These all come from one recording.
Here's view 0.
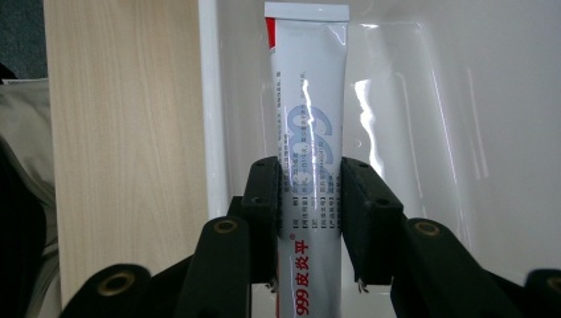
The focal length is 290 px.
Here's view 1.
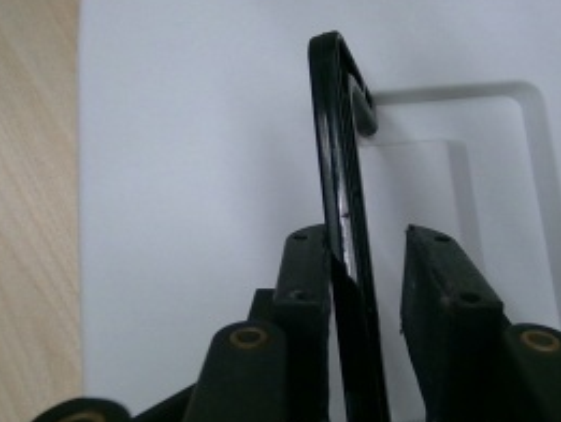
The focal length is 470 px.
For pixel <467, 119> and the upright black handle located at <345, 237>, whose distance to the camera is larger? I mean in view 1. Pixel <467, 119>
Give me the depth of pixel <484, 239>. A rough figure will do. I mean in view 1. 14 cm
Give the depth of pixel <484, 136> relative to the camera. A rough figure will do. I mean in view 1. 14 cm
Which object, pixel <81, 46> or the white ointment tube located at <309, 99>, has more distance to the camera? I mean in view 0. Pixel <81, 46>
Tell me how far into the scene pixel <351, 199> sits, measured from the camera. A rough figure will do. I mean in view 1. 9 cm
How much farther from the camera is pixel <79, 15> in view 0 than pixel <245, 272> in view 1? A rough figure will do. 13 cm
